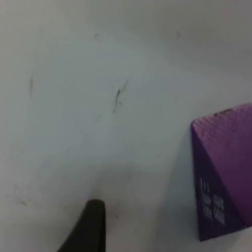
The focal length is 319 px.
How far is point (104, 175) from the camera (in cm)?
11.7
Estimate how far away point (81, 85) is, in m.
0.102
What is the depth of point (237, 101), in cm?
12.5
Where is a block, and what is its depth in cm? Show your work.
Position in the image: (230, 173)
Edges: (229, 108), (238, 230)
Span in the image = √((238 − 229)² + (230 − 108)²) = 122 px
Actual span ≈ 4.6 cm
Distance from the camera = focal length × actual span / span in the image = 319 × 4.6 / 122 = 12.0 cm
